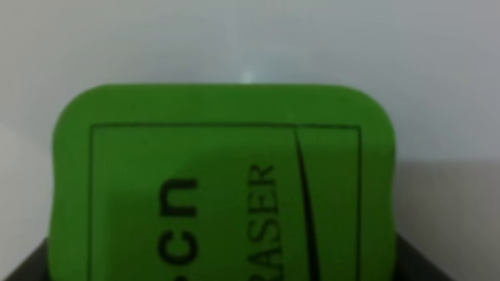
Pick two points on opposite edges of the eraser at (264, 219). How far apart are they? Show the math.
Actual size ≈ 5.4 cm
Edge pixels: (51, 219), (392, 219)
Size in pixels = 392 − 51 = 341 px
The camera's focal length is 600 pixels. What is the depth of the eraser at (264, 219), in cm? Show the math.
Depth = focal length × actual size / size in pixels = 600 × 5.4 / 341 = 9.5 cm
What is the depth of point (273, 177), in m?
0.096
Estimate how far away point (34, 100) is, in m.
0.133
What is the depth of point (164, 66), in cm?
13.1
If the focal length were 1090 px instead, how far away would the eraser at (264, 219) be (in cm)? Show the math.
Depth = focal length × actual size / size in pixels = 1090 × 5.4 / 341 = 17.3 cm
